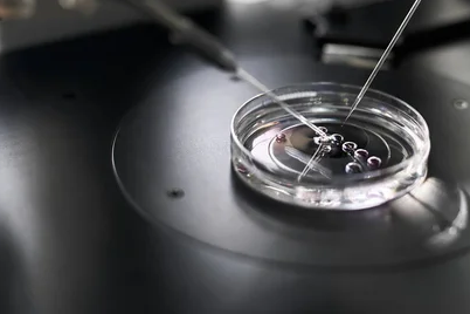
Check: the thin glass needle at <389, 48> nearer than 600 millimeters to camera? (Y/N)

Y

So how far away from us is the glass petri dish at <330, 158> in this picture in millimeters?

Approximately 377 millimeters.

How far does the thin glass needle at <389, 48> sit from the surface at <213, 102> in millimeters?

Roughly 59 millimeters.

